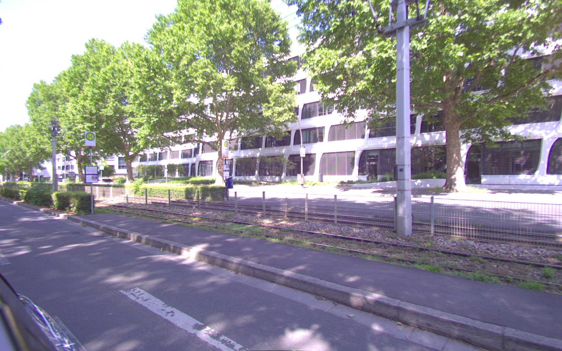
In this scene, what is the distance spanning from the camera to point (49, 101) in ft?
202

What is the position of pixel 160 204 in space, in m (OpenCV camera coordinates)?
(-6.83, 1.68, 17.20)

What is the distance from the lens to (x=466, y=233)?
7.00 meters

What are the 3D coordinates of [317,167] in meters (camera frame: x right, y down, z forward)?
(5.61, -0.92, 40.15)

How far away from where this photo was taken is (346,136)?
123ft

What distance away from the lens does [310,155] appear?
41279 mm

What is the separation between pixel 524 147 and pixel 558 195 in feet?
42.6

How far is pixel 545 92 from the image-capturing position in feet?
56.0

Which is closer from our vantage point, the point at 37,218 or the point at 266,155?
the point at 37,218

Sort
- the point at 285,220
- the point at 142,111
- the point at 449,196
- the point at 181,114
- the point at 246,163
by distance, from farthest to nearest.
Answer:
the point at 246,163, the point at 181,114, the point at 142,111, the point at 449,196, the point at 285,220

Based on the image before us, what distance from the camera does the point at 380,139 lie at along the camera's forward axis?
34406mm

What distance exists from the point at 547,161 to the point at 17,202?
4074 centimetres

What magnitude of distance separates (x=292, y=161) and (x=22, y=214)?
110 ft

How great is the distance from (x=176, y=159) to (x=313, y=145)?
46.3m

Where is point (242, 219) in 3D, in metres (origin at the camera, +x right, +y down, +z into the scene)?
(-1.21, 1.52, 10.23)

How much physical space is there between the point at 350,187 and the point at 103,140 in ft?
159

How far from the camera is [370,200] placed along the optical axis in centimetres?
1587

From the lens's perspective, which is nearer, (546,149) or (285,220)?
(285,220)

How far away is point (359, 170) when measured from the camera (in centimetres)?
3665

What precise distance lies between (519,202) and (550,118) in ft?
57.7

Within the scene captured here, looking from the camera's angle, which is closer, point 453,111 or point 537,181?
point 453,111

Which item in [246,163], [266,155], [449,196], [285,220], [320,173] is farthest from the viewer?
[266,155]

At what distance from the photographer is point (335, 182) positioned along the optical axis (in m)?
32.9
